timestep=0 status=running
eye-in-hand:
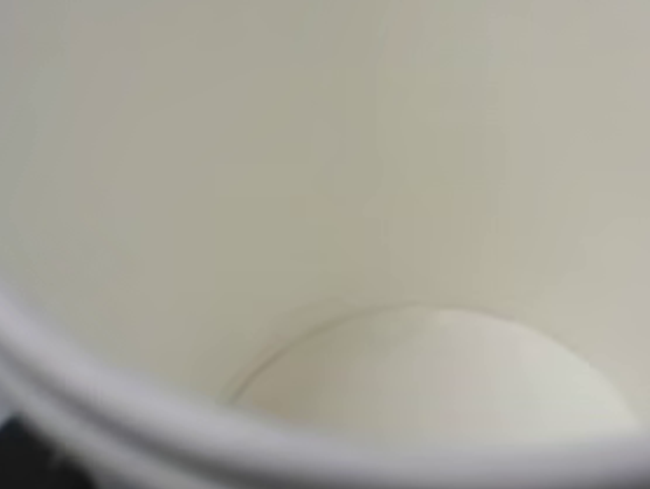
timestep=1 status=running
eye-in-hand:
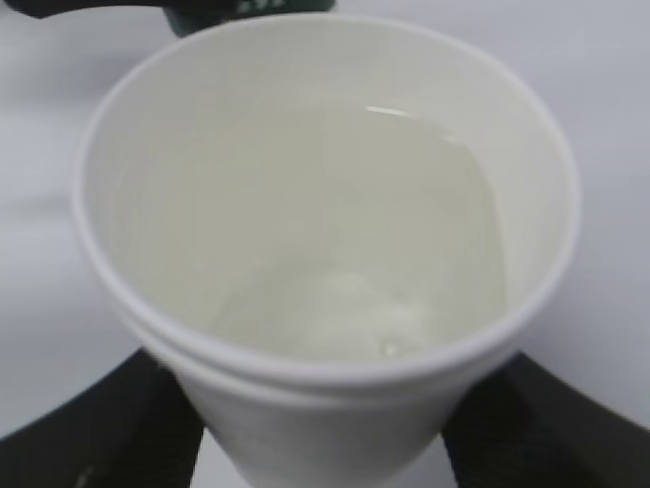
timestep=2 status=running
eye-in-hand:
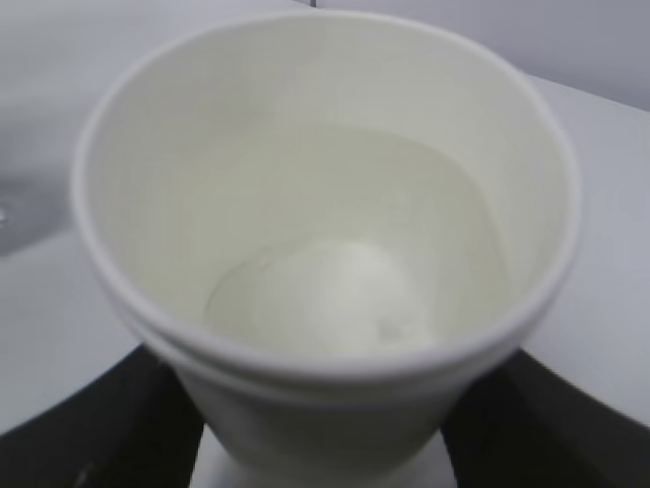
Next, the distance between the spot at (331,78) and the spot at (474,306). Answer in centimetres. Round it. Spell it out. Six centimetres
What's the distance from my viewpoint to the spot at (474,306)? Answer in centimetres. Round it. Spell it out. Ten centimetres
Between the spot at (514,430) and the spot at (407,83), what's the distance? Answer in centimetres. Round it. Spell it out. Seven centimetres
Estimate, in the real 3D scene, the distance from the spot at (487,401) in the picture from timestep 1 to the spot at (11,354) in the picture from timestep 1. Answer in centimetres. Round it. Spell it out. Twenty centimetres
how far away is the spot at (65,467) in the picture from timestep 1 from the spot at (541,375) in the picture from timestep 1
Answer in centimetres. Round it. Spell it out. Seven centimetres
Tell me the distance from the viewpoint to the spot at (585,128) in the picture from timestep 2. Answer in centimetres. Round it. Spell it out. Twenty-seven centimetres
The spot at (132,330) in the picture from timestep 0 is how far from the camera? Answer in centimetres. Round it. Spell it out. Twelve centimetres
